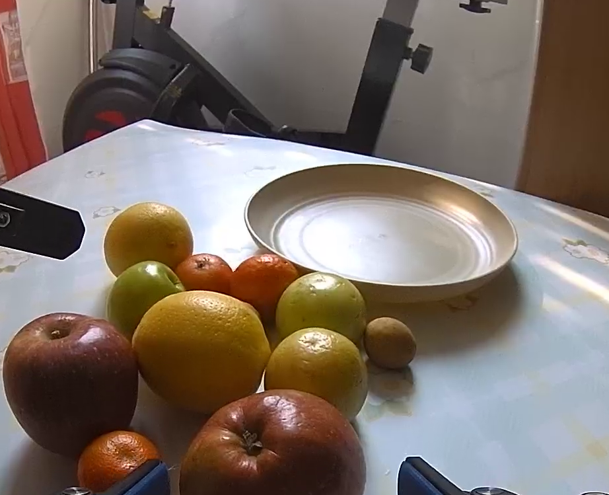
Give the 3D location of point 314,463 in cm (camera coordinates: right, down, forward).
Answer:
(0.3, 5.8, 12.4)

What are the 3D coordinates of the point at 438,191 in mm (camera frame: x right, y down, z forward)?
(115, -51, 417)

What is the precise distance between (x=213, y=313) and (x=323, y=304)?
59 mm

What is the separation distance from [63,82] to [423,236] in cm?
128.3

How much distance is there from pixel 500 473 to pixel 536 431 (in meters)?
0.04

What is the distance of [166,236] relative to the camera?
28.9 centimetres

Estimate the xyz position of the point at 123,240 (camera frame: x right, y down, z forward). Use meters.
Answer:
(-0.109, -0.007, 0.286)

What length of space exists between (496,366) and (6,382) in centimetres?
24.7

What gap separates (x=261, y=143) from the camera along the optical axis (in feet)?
1.93

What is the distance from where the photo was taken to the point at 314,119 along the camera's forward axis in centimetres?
124.8

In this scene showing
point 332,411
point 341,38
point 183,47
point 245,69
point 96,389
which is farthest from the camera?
point 245,69

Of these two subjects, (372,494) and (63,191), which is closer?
(372,494)

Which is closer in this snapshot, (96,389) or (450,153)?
(96,389)

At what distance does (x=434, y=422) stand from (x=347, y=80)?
107.3 cm

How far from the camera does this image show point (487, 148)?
3.623ft

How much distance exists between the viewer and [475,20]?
3.204ft

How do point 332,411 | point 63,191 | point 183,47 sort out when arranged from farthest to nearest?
1. point 183,47
2. point 63,191
3. point 332,411

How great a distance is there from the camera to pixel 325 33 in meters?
1.14

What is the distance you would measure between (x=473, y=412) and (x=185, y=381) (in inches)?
5.50

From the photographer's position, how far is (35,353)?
0.17 meters

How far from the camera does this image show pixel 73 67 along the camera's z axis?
4.212ft

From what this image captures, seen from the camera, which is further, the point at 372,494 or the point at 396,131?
the point at 396,131

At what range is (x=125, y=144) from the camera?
613mm
